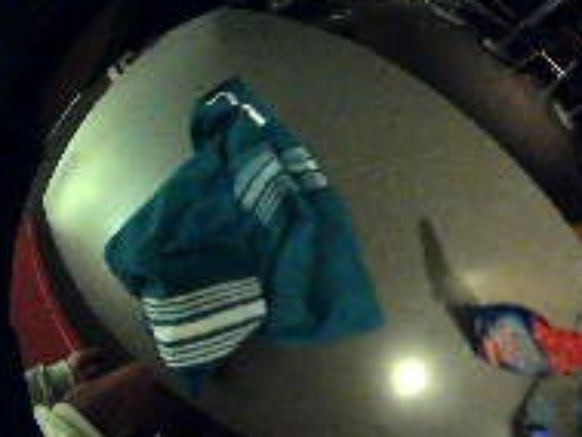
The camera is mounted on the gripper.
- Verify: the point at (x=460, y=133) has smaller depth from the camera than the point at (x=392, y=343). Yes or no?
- no
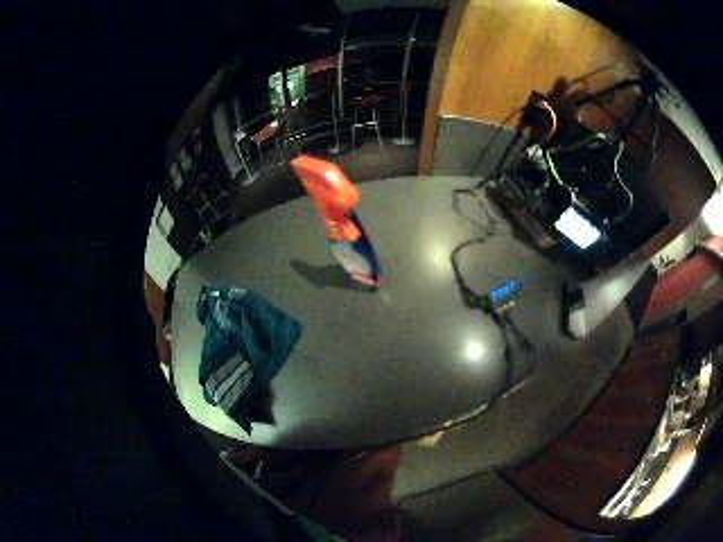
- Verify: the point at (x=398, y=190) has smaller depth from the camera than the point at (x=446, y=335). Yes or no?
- no
